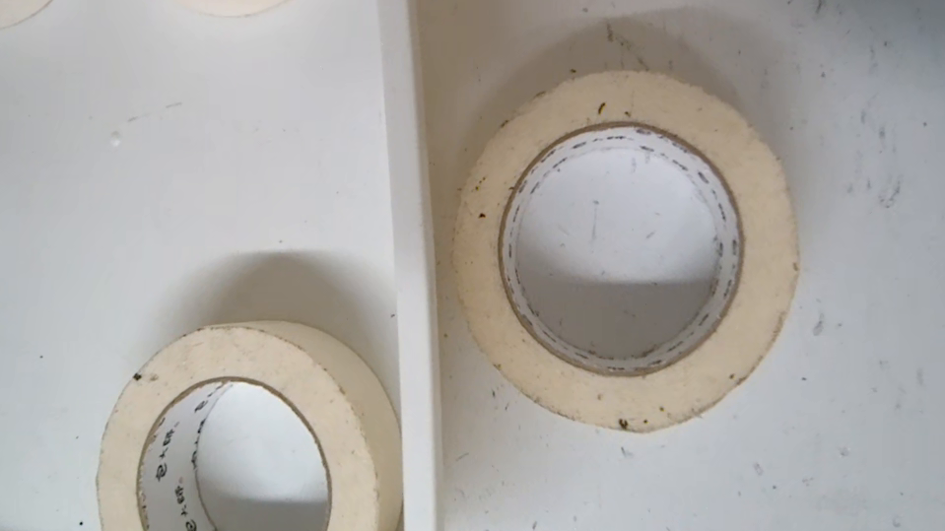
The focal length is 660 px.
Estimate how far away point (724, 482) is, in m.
0.249
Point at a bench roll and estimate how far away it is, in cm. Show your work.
Location: (627, 395)
Edge pixels: (505, 377), (747, 121)
Apparent span = √((747 − 505)² + (377 − 121)²) = 352 px
True span ≈ 11.3 cm
Distance from the camera = focal length × true span / apparent span = 660 × 11.3 / 352 = 21.2 cm
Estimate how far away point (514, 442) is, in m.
0.267
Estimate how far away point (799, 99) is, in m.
0.248
